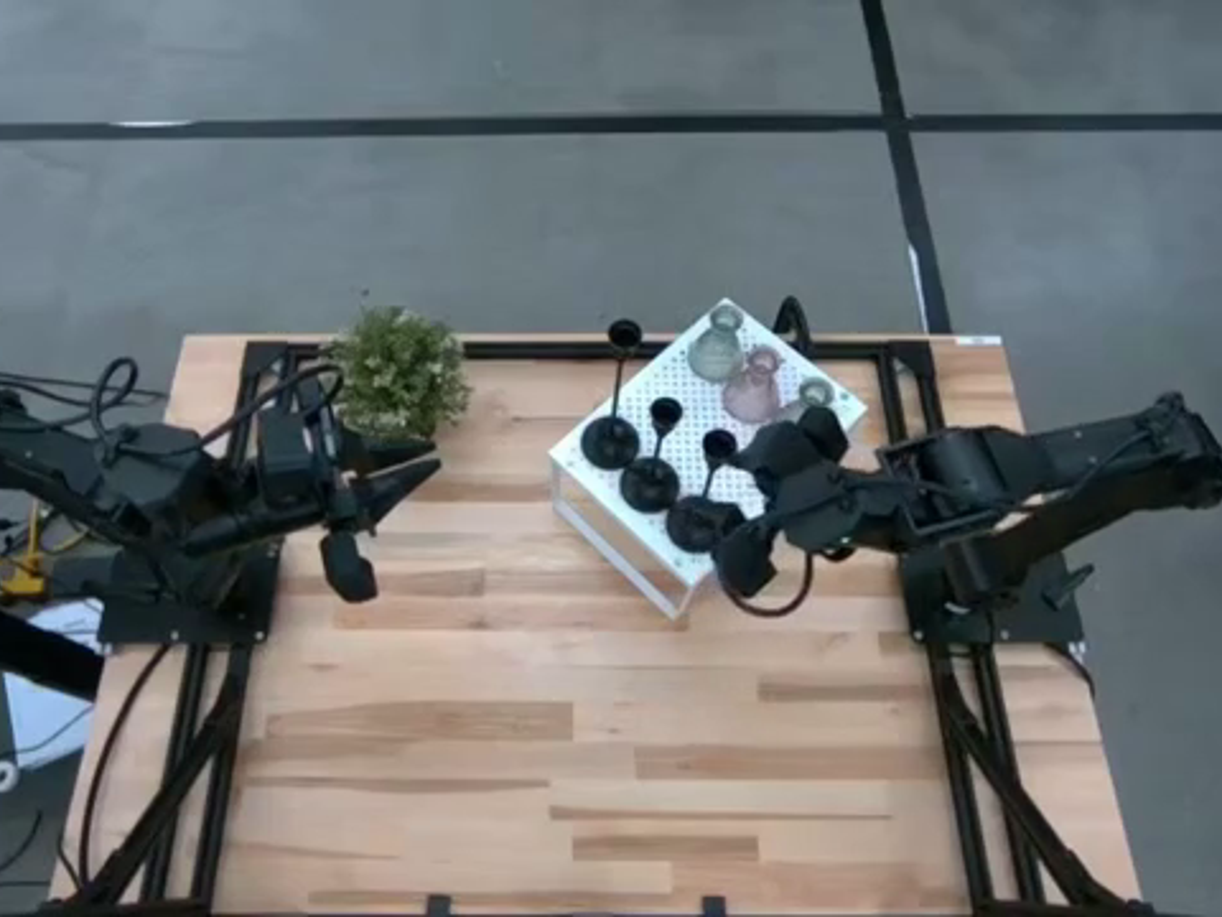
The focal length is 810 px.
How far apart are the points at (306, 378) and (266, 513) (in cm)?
11.5
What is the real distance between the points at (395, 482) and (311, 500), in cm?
6.3
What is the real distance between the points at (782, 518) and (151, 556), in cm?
66.0
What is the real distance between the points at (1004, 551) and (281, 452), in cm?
73.6
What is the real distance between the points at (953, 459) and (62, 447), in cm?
69.7
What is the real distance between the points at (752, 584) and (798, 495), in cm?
12.0
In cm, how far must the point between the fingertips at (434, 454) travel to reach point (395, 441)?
3.1
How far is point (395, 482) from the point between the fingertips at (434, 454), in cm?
3.9
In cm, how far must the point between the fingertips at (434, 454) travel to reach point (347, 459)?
6.8
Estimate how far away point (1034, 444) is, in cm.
61.5
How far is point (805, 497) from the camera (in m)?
0.602
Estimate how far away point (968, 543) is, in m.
0.887
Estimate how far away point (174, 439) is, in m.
0.544
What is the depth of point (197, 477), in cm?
56.5
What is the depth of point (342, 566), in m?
0.575
